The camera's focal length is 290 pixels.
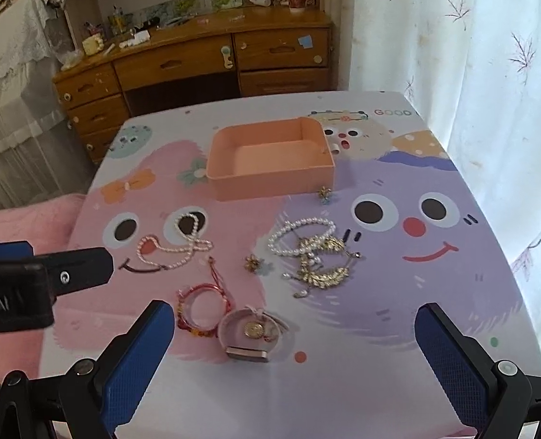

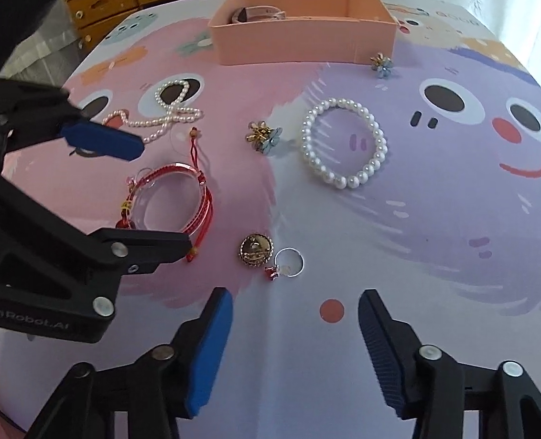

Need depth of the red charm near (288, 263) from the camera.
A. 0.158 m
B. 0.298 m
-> A. 0.158 m
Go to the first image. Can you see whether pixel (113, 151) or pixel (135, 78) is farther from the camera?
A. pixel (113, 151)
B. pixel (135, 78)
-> B. pixel (135, 78)
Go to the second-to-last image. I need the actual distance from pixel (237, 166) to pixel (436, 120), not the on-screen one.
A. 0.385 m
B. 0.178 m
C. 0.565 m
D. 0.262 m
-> A. 0.385 m
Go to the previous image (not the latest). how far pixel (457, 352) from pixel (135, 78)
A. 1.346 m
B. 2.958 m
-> A. 1.346 m
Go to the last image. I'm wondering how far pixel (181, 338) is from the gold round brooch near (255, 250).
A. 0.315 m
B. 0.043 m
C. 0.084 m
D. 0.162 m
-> C. 0.084 m
